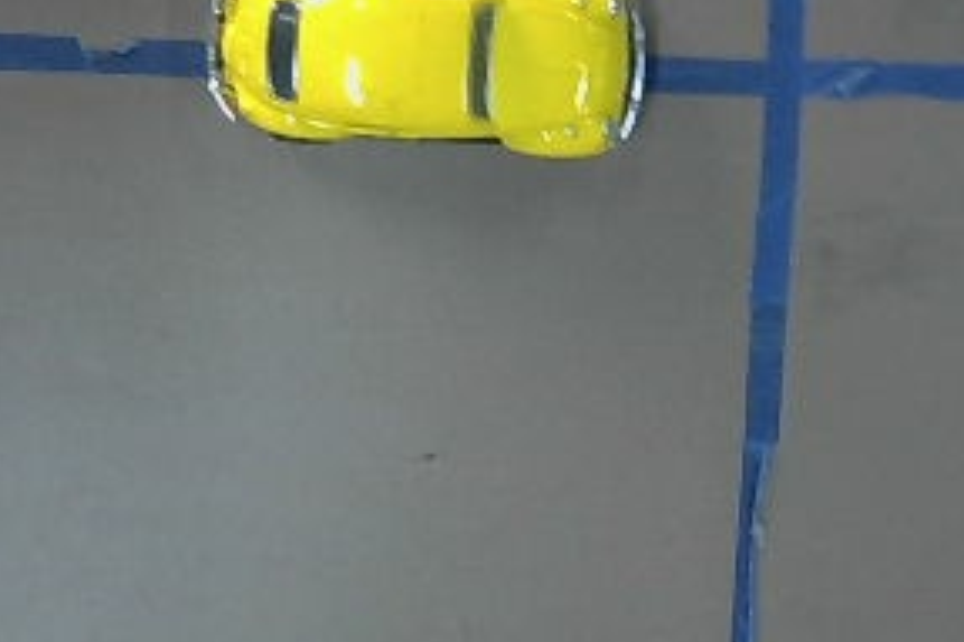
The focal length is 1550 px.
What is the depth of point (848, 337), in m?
0.434
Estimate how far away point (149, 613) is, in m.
0.446
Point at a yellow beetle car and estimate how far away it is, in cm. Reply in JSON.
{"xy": [522, 58], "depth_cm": 39.5}
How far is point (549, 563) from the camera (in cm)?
44.4
